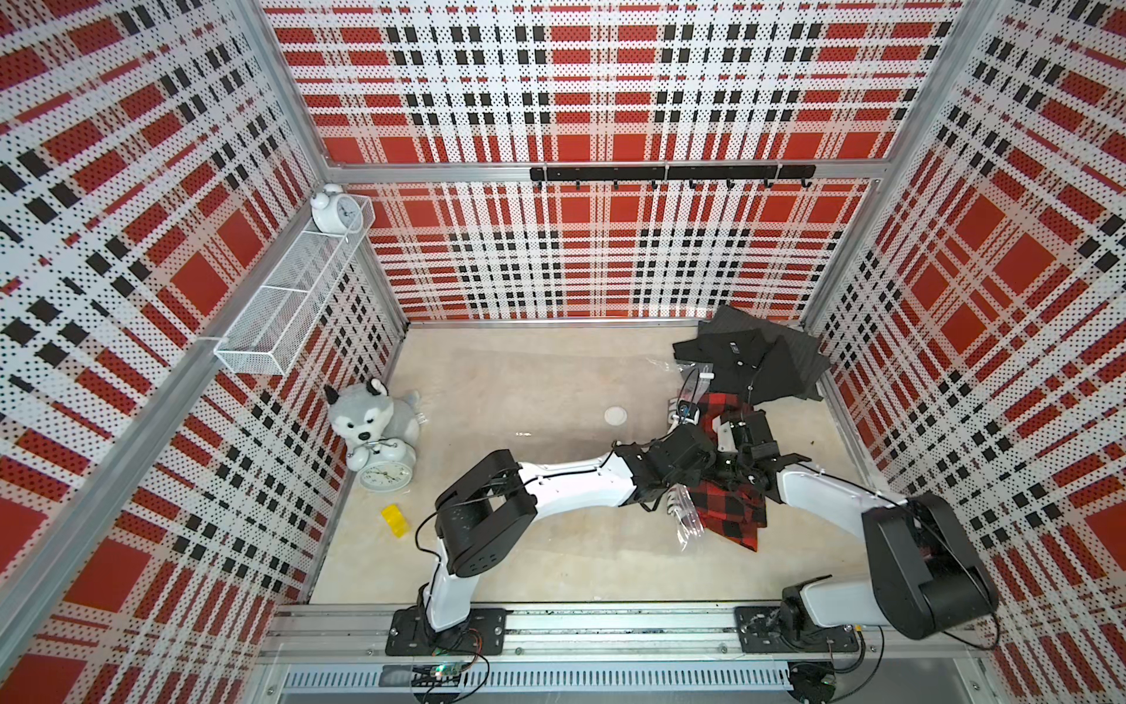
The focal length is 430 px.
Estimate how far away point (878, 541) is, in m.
0.454
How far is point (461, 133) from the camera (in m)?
0.872
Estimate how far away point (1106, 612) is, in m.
0.559
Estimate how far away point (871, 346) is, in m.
1.016
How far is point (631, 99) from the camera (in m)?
0.823
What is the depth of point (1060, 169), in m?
0.608
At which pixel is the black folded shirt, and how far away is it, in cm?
(754, 358), 111.2 cm
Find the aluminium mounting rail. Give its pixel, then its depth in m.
(296, 632), 0.788 m
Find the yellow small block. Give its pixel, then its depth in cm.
(397, 523), 84.0 cm
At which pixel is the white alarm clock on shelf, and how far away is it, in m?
(336, 211), 0.810 m
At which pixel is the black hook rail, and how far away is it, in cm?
(767, 173), 89.9 cm
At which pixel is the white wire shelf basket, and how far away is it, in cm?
(265, 337), 69.6 cm
